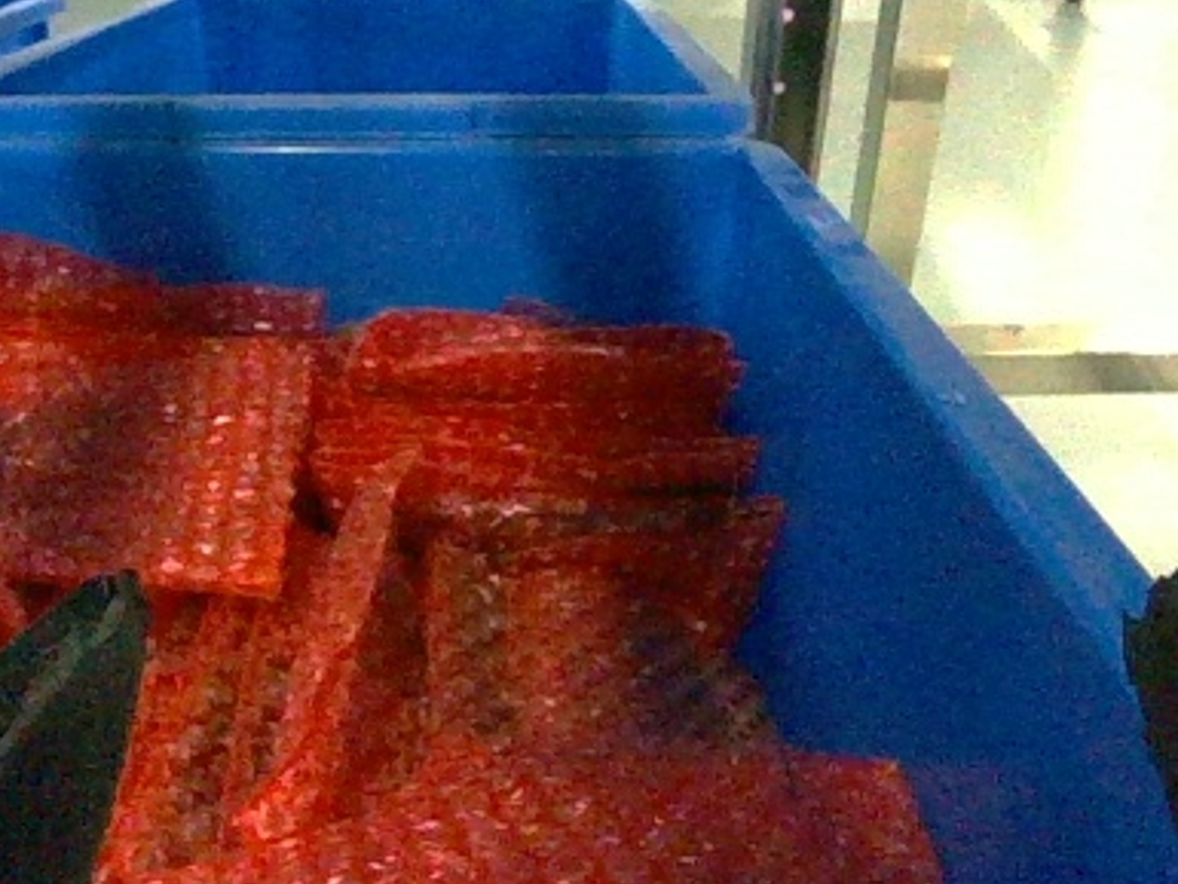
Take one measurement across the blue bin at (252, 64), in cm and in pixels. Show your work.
True size ≈ 34.7 cm
Edge pixels: (1, 64), (717, 64)
Apparent size = 717 − 1 = 716 px
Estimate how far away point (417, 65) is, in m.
0.934
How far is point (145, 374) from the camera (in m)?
0.416
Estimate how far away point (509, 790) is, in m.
0.250
